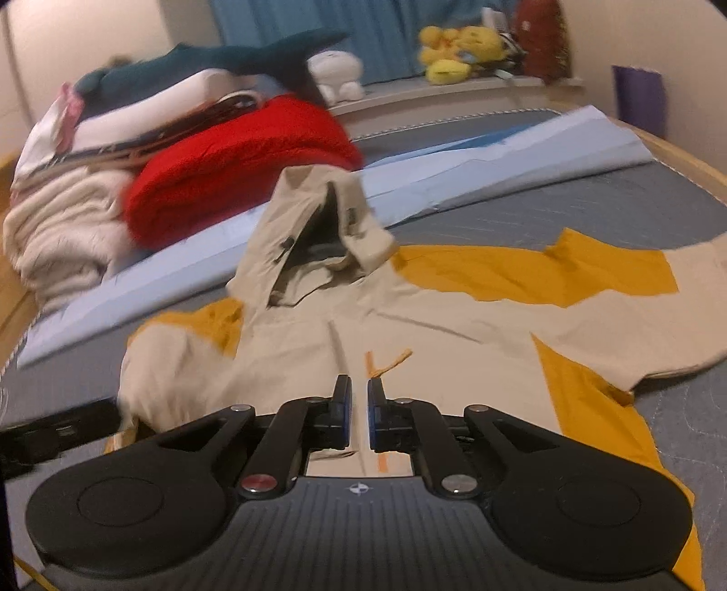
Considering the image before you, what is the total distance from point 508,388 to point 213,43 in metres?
1.783

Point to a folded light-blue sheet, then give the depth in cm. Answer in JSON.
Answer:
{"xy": [455, 164], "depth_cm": 65.0}

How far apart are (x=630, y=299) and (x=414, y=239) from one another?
1.122 ft

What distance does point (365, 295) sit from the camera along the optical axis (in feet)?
1.393

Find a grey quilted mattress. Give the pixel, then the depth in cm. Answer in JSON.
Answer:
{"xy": [568, 205], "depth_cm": 50.4}

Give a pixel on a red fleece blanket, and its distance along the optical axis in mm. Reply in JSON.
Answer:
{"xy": [236, 159], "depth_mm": 601}

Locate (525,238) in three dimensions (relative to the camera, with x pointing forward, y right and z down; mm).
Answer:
(467, 254, -104)

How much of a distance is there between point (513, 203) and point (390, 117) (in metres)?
0.688

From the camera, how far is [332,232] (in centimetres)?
49.5

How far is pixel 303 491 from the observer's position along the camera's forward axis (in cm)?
5.5

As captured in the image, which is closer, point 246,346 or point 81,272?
point 246,346

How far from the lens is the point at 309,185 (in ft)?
1.873

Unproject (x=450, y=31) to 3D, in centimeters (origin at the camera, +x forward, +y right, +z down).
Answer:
(96.2, 35.4, -107.3)

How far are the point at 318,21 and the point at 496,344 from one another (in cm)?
177.1

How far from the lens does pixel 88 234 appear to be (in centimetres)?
64.4

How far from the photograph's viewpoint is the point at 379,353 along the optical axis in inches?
14.38

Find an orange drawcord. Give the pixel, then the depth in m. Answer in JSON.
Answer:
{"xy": [393, 363], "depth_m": 0.350}

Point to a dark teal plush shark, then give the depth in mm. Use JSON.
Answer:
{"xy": [218, 59], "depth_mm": 630}

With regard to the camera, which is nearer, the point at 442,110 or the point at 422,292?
the point at 422,292

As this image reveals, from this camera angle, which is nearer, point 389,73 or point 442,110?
point 442,110

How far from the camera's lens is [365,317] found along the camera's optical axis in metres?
0.407

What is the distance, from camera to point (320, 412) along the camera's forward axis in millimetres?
97
